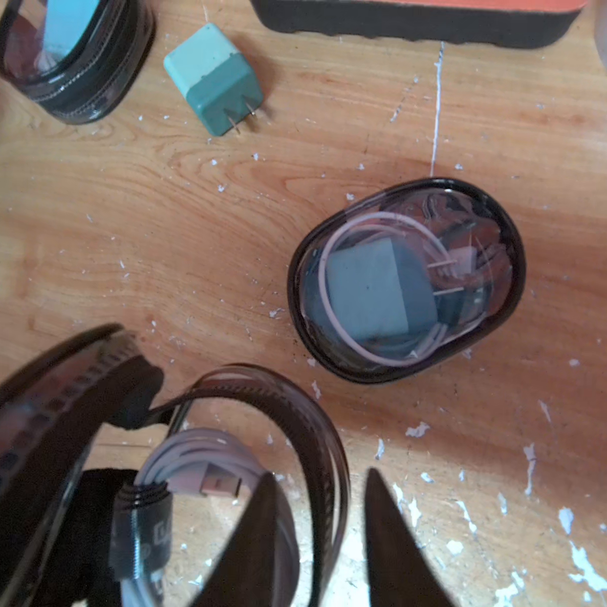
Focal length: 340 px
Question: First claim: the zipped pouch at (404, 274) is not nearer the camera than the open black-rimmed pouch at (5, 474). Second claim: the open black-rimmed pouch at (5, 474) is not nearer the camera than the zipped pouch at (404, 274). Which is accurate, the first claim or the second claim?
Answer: The first claim

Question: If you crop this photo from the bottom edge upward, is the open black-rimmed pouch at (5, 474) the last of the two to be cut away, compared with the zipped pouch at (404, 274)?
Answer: No

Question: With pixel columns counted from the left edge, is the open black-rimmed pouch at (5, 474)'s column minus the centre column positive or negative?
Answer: Negative

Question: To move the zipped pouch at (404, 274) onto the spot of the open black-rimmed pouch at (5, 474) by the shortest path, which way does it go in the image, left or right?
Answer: Left

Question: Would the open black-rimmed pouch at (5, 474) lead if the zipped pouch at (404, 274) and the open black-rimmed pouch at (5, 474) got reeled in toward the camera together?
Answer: Yes

